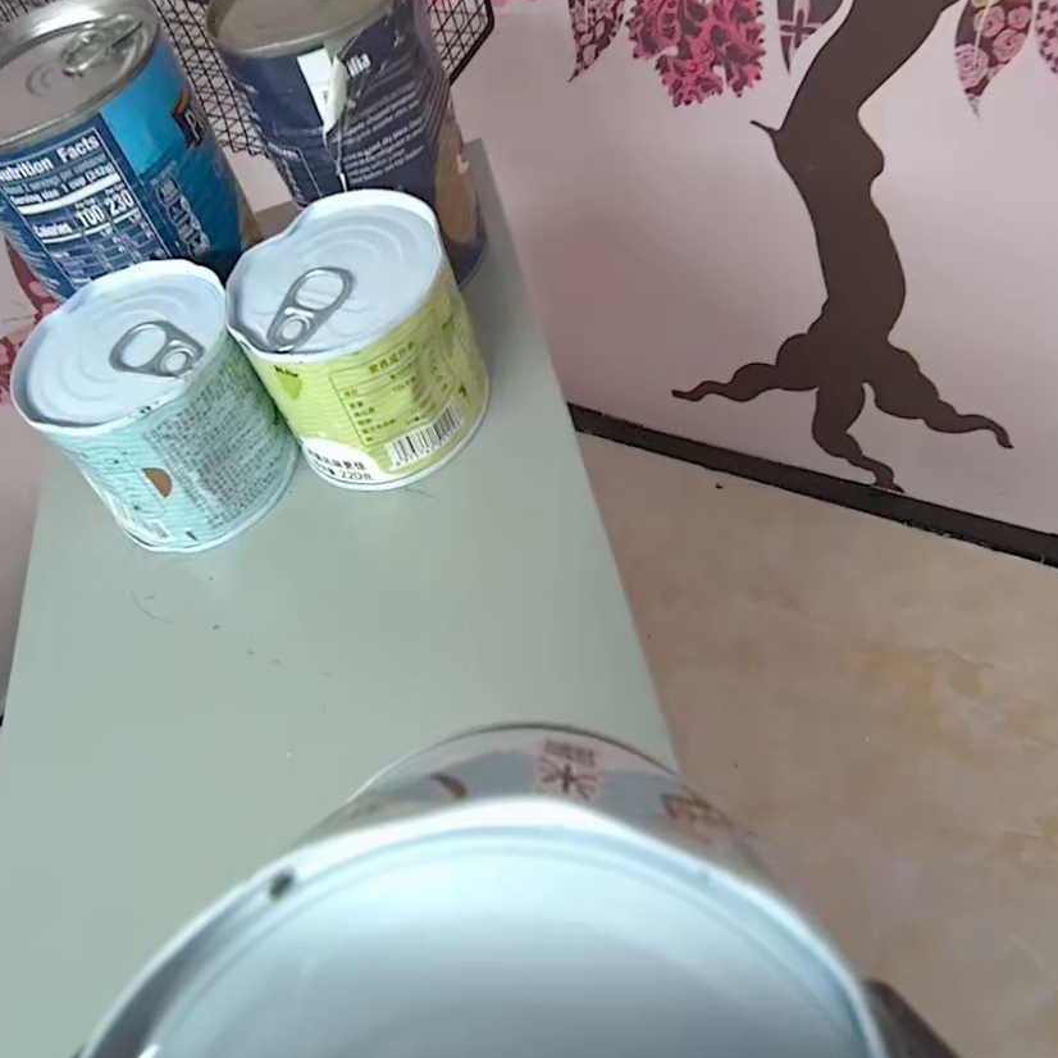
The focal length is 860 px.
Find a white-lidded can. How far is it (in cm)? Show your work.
Position in the image: (137, 384)
Opposite edges: (84, 475), (237, 346)
Size in pixels = sqrt((237 - 84)^2 + (475 - 346)^2) = 200 px
True size: about 6.2 cm
Depth = focal length * true size / size in pixels = 860 * 6.2 / 200 = 26.7 cm
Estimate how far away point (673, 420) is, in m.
0.762
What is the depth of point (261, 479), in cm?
30.9
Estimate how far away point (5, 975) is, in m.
0.239
